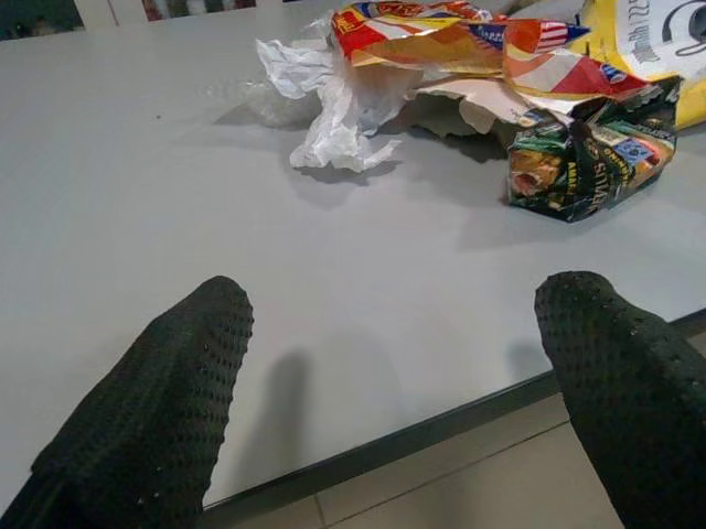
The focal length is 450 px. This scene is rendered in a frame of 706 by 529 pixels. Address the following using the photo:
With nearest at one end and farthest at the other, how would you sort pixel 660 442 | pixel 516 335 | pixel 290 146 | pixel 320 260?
pixel 660 442
pixel 516 335
pixel 320 260
pixel 290 146

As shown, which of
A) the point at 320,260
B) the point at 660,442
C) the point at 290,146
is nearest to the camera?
the point at 660,442

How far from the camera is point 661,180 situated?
0.213 meters

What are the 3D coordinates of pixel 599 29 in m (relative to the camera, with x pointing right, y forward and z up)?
(0.152, 0.274, 0.146)

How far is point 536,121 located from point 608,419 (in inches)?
5.61

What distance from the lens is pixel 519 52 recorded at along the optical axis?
210mm

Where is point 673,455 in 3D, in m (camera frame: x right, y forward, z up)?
(0.043, 0.060, -0.026)

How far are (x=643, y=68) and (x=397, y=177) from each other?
0.165 meters

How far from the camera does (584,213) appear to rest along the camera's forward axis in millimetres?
190

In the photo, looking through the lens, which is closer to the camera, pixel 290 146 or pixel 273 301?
pixel 273 301

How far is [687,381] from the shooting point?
61mm

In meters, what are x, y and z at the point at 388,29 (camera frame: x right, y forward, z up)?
(0.017, 0.218, 0.115)

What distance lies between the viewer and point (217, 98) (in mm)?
334

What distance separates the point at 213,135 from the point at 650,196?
0.245 meters

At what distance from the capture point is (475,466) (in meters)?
0.805

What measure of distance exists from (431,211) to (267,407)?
11.7 centimetres

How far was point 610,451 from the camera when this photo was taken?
0.073 m

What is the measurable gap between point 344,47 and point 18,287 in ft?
0.592

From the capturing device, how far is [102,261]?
195mm

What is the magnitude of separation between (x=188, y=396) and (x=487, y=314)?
0.116m

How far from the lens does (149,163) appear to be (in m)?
0.263

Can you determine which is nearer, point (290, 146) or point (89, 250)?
point (89, 250)
